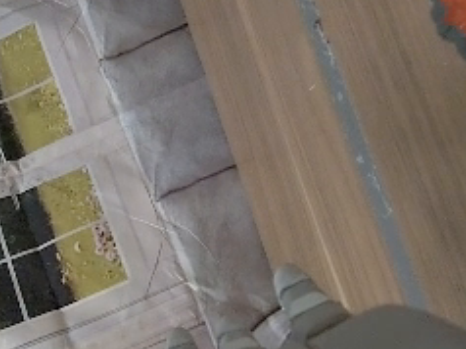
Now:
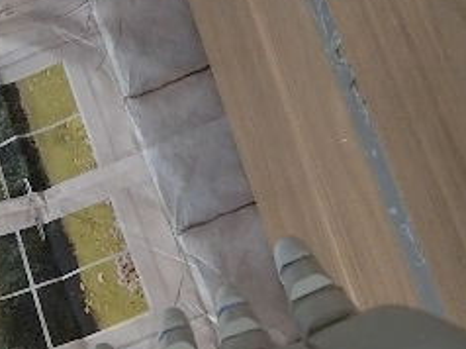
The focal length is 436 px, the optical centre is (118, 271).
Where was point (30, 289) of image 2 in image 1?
[5, 260]
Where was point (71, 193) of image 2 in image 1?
[46, 161]
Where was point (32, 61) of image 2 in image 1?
[3, 24]
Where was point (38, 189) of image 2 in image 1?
[12, 157]
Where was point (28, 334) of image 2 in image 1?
[3, 306]
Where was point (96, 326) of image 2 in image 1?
[73, 296]
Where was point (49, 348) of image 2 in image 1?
[26, 319]
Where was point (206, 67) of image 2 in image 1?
[184, 25]
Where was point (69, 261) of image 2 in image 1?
[45, 231]
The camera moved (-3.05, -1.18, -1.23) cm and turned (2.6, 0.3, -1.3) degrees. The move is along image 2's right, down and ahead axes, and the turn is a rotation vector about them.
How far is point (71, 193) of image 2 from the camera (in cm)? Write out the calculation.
In image 1: (46, 161)
Lens distortion: small, but non-square pixels can throw off triangulation
Estimated depth ≈ 57.2 cm
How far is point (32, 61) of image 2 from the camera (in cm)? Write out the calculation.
In image 1: (3, 24)
Lens distortion: small, but non-square pixels can throw off triangulation
Estimated depth ≈ 60.7 cm
